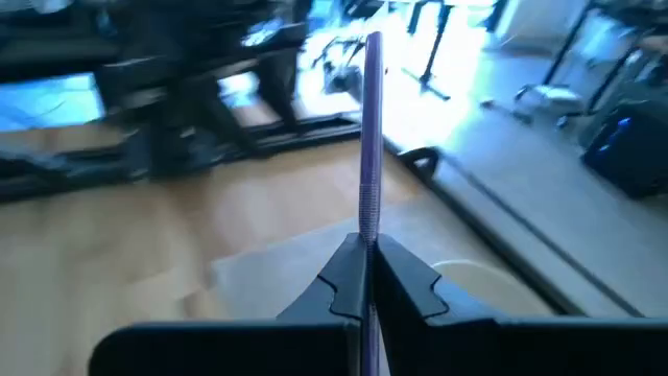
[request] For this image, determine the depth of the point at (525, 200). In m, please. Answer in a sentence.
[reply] From the lens, the point at (525, 200) is about 2.205 meters away.
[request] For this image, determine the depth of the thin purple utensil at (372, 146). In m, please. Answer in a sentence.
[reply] From the lens, the thin purple utensil at (372, 146) is about 0.108 meters away.
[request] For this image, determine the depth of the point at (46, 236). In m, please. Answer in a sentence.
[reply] From the lens, the point at (46, 236) is about 0.399 meters away.
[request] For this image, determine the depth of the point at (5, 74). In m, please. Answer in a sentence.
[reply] From the lens, the point at (5, 74) is about 0.595 meters away.
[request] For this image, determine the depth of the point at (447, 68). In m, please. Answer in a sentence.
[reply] From the lens, the point at (447, 68) is about 3.784 meters away.
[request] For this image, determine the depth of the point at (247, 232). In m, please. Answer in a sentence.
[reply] From the lens, the point at (247, 232) is about 0.452 meters away.
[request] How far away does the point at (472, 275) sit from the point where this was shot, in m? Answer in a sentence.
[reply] The scene depth at the point at (472, 275) is 0.354 meters.
